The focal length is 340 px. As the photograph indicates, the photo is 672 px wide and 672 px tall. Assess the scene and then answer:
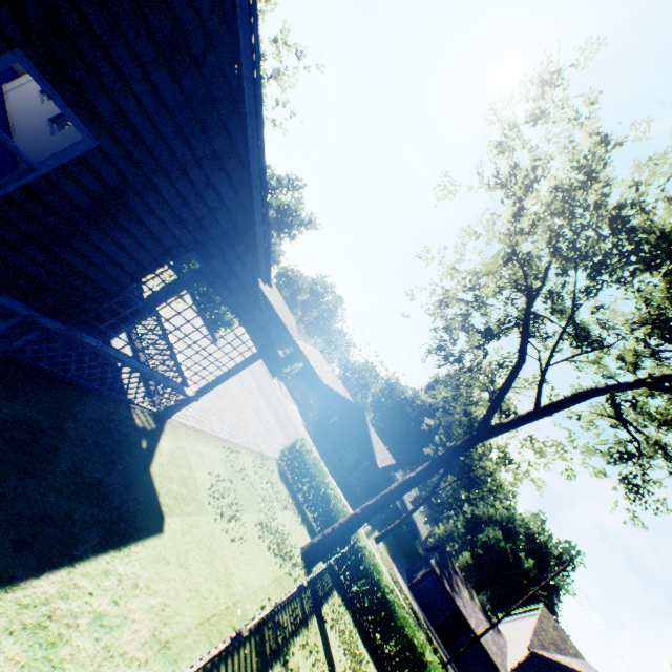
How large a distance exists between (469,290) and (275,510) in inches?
498

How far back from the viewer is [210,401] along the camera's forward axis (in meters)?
14.0

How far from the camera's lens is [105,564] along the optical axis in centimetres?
515

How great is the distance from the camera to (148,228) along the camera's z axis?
17.7 ft

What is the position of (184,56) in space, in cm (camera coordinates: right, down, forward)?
(-186, -343, 412)

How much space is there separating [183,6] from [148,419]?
27.3 ft

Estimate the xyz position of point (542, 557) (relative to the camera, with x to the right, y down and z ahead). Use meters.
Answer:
(39.34, 42.14, 64.06)

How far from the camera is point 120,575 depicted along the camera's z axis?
17.3 feet

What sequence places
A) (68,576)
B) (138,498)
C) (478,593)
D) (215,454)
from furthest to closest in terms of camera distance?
(478,593), (215,454), (138,498), (68,576)

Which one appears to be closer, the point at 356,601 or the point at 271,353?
the point at 271,353

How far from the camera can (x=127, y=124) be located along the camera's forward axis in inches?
169

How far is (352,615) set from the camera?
1411cm

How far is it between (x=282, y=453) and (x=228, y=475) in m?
7.16

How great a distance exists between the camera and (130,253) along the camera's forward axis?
219 inches

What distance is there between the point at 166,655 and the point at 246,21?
871cm

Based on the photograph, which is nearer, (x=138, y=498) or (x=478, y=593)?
(x=138, y=498)

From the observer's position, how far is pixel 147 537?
627cm

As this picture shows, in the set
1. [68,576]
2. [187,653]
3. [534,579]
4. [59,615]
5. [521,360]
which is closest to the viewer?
[59,615]

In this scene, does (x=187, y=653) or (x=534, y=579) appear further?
(x=534, y=579)

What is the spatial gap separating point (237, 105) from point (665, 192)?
45.8 feet

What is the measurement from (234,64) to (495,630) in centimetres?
5077

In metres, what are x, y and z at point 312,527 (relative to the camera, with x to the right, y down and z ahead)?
(-1.16, 9.42, 16.52)

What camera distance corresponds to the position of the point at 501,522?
221 feet
